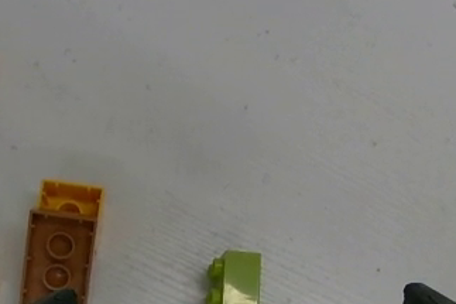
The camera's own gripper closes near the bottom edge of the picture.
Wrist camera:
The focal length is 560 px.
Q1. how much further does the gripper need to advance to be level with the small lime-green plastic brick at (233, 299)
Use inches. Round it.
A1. 3 in.

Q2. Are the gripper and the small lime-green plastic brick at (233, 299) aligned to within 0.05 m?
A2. No.

